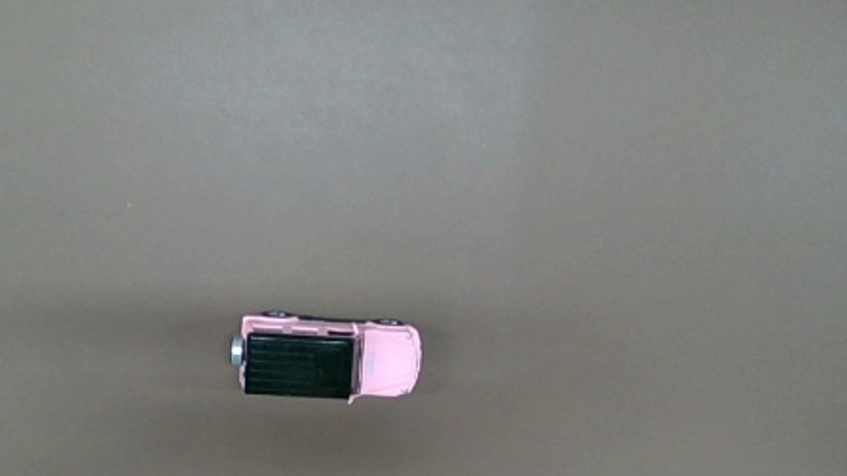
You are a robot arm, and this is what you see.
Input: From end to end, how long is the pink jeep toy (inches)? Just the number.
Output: 5.2
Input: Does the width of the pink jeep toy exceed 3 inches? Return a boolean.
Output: false
